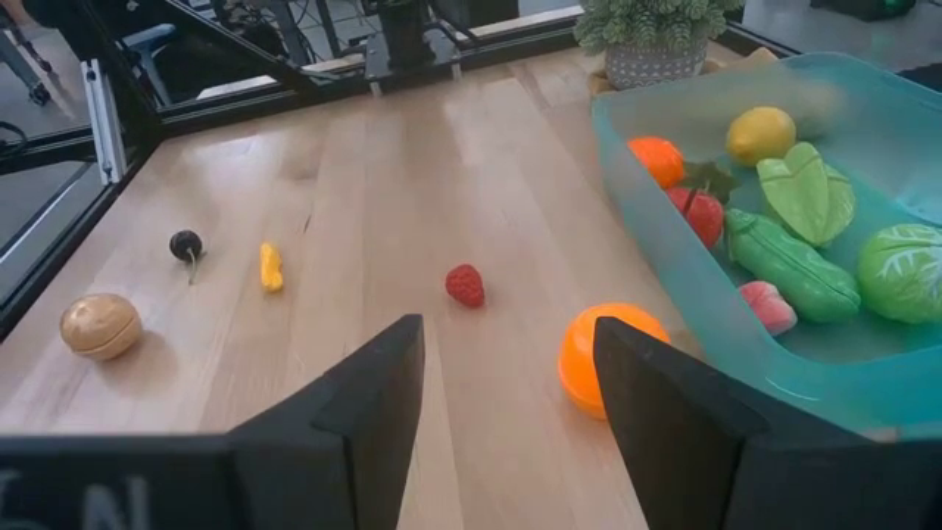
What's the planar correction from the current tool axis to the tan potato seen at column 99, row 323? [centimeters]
25.2 cm left, 9.0 cm down

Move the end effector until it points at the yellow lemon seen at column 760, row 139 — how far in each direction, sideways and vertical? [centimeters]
19.8 cm right, 1.8 cm up

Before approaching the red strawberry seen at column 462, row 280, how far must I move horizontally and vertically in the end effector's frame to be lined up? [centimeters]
1.6 cm left, 6.3 cm down

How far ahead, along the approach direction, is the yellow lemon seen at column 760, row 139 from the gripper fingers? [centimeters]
roughly 25.3 cm

